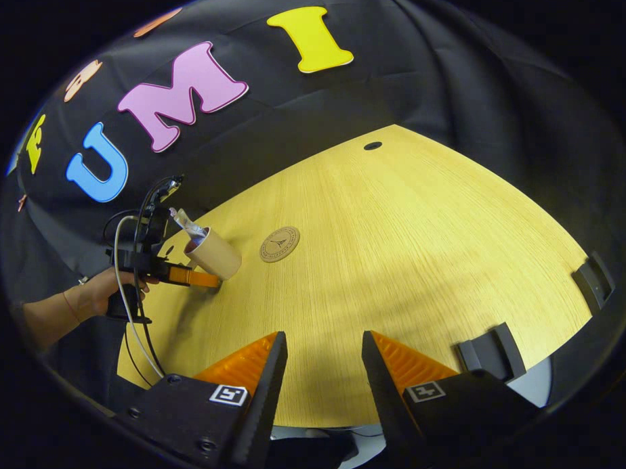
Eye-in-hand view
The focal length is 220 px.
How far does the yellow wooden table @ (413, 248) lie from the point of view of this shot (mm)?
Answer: 256 millimetres.
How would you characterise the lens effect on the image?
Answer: The image shows strong fisheye distortion with dark, curved edges.
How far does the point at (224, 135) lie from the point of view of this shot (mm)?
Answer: 552 millimetres.
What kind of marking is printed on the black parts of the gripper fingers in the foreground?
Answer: Black-and-white square marker patterns
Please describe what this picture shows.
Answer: A wide-angle view from a gripper shows a light wooden tabletop with a round coaster, a hand operating another gripper beside a cylindrical container, and colourful letters on a black cloth behind.
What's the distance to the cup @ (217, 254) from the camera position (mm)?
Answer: 388 millimetres.
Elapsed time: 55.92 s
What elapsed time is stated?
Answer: The stated elapsed time is 55.92 s.
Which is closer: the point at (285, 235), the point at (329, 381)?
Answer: The point at (329, 381).
